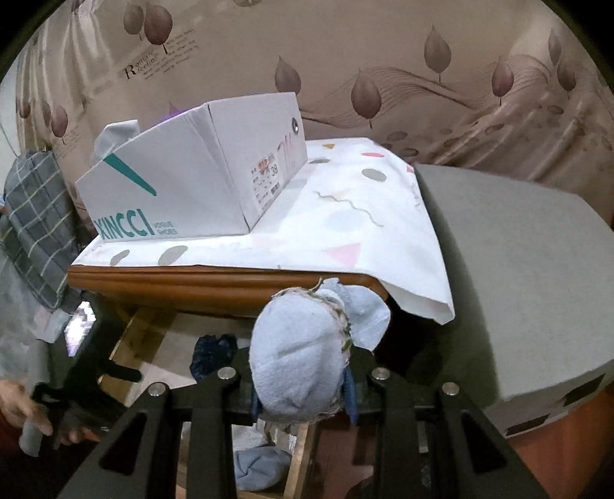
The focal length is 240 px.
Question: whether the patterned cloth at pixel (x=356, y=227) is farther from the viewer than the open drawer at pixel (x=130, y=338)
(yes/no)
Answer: No

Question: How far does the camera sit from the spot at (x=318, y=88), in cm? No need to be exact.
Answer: 37 cm

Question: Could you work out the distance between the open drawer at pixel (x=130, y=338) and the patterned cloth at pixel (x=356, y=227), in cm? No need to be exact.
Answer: 44 cm

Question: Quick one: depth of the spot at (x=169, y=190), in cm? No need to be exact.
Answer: 18 cm

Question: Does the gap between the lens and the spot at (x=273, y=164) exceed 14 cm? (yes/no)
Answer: Yes

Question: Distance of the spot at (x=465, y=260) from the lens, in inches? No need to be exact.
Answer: 7 in

